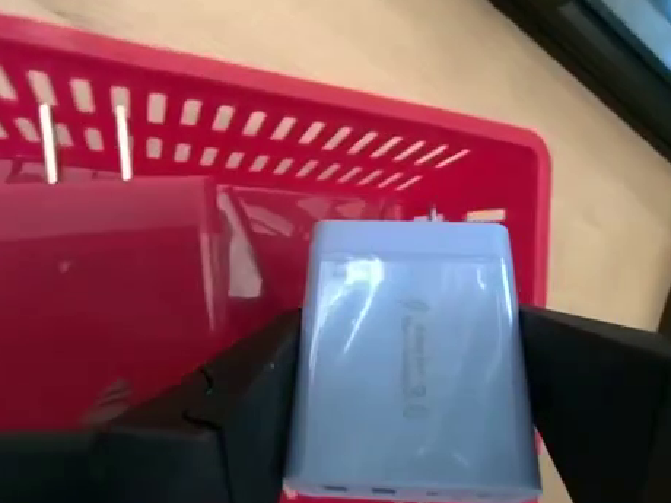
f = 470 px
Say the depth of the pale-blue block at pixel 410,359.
Looks like 88 mm.
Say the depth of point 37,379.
Looks like 91 mm.
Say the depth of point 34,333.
Looks like 90 mm.
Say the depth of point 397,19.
Looks like 171 mm.
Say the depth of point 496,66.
Looks like 187 mm.
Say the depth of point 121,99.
Looks like 102 mm.
